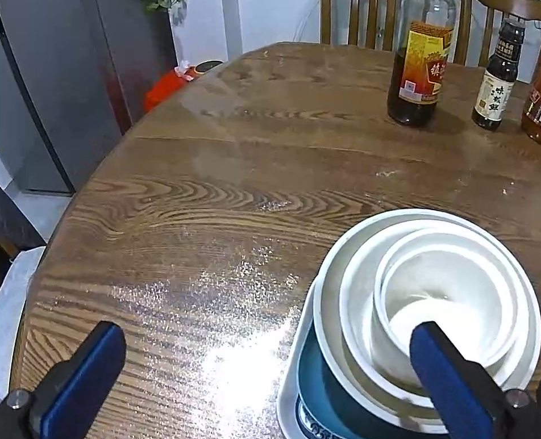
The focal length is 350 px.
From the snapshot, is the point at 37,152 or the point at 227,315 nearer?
the point at 227,315

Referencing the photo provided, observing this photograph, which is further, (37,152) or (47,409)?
(37,152)

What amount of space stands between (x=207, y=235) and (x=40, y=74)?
1129 millimetres

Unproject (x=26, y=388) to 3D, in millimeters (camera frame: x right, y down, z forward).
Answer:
(-196, 134, 204)

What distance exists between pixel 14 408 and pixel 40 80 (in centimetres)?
131.3

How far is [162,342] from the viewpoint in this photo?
9.32 inches

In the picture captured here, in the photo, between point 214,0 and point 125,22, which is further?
point 214,0

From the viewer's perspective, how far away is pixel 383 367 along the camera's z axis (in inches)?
6.12

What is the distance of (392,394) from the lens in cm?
14.5

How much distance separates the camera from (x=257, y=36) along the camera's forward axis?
4.485 feet

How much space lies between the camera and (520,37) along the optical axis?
30.2 centimetres

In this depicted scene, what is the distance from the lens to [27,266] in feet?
2.249

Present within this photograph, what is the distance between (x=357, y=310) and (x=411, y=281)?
0.044 meters

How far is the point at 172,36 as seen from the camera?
125.9 cm

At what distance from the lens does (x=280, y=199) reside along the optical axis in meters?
0.327

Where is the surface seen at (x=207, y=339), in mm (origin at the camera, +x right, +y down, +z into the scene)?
(-45, 86, 237)

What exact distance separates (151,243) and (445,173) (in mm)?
310
